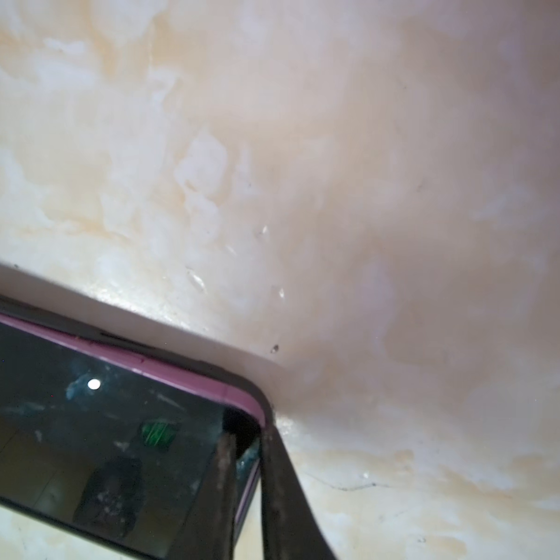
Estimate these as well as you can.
which way to nudge the arm for the phone at (67, 421), left or right
Use a full sentence.
Relative to the gripper, the phone at (67, 421) is on the left.
The phone at (67, 421): how far in front of the fingers, along the direction the hand points? Use a full sentence.
Projected onto the approach axis, the distance from the fingertips to the phone at (67, 421) comes to 1.2 centimeters.
